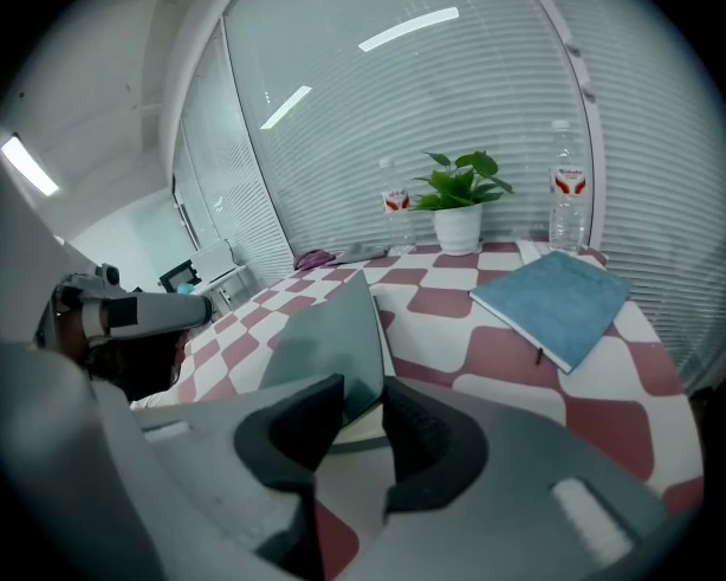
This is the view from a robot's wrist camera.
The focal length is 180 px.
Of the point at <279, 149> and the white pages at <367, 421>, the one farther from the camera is the point at <279, 149>.
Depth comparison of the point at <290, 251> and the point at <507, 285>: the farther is the point at <290, 251>.
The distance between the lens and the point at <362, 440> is 11.1 cm.
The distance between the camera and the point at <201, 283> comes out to 128.1 cm.
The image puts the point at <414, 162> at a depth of 39.1 cm.
